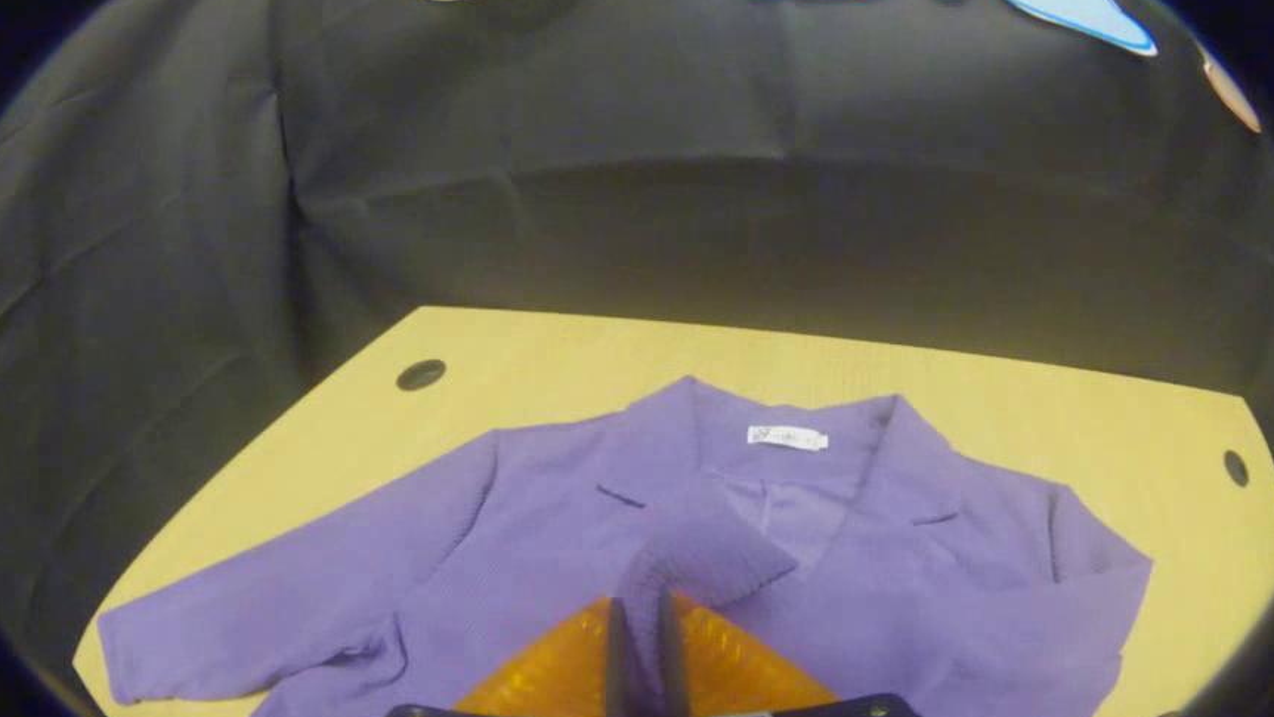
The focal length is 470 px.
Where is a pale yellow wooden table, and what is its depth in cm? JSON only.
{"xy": [1013, 410], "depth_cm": 28.7}
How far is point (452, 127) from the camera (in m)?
0.42
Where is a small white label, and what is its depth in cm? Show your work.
Position in the image: (788, 436)
Endpoints: (746, 431), (829, 442)
Size in pixels = √((829 - 746)² + (442 - 431)²) = 84 px
True size ≈ 5.5 cm
Depth = focal length × true size / size in pixels = 470 × 5.5 / 84 = 30.8 cm
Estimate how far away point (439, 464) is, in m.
0.31
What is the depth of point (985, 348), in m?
0.34
